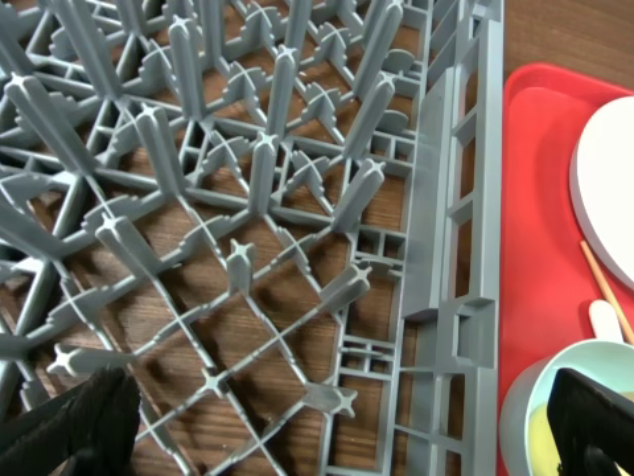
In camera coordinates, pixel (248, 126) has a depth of 28.2 cm.
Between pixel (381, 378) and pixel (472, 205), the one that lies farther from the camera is pixel (381, 378).
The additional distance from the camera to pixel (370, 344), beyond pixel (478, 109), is 3.6 cm.
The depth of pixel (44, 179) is 24.7 cm.
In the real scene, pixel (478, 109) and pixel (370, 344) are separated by 14.8 cm, point to point.
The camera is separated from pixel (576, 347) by 23.2 cm.
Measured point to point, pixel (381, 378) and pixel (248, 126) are 17.9 cm apart.
